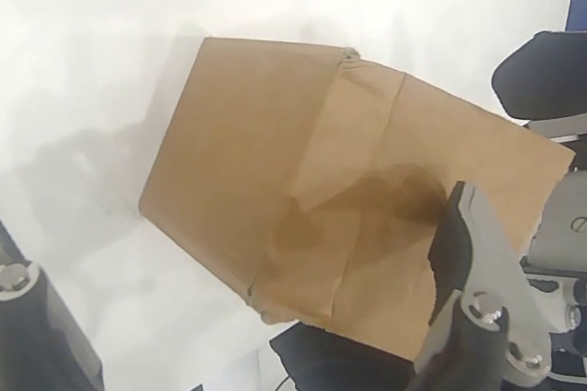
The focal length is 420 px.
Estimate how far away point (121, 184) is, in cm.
17.1
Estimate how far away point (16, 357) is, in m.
0.069
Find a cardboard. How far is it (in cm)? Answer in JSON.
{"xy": [307, 171], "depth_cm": 12.3}
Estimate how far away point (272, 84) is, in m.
0.134
